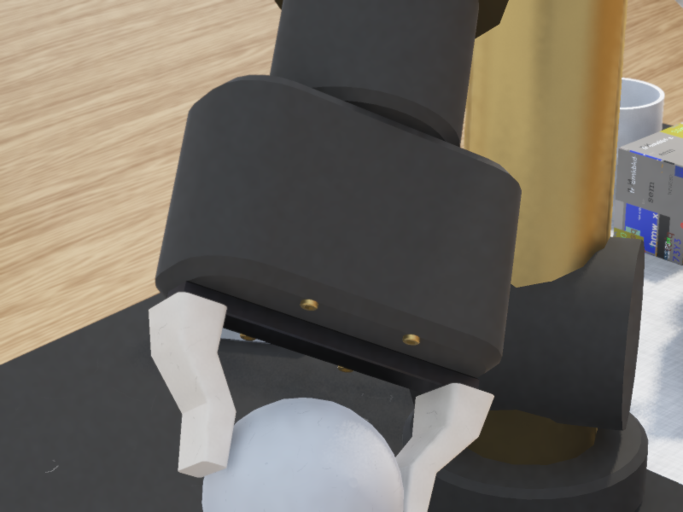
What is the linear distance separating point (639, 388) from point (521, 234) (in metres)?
0.24

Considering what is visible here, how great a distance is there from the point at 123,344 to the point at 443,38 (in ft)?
2.22

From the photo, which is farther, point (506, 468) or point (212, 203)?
point (506, 468)

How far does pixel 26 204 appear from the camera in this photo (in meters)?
3.97

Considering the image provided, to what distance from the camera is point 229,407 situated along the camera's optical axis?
0.49m

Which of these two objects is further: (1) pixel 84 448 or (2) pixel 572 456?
(1) pixel 84 448

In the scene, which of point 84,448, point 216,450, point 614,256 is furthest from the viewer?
point 84,448

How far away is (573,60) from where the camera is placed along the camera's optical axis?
895 mm

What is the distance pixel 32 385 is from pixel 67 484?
128mm

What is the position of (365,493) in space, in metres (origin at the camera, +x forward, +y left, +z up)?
(0.483, -0.007, -0.064)

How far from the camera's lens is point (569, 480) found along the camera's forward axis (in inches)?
37.33

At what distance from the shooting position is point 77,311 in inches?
135.94

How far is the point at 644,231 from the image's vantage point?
1.31 metres

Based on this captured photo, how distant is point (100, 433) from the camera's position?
106.9 centimetres

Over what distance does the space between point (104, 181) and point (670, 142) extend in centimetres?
289.5

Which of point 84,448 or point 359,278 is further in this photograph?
point 84,448

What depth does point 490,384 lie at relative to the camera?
3.075 ft

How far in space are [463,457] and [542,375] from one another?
0.248 feet

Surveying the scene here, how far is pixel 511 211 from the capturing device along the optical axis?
0.54 meters

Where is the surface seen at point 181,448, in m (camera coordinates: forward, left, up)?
(0.498, 0.045, -0.054)

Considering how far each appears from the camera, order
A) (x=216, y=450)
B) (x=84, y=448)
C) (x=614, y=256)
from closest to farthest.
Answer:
(x=216, y=450) < (x=614, y=256) < (x=84, y=448)

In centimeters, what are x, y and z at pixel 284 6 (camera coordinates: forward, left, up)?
(55.4, 1.8, 7.7)

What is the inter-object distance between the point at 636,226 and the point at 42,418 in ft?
1.55
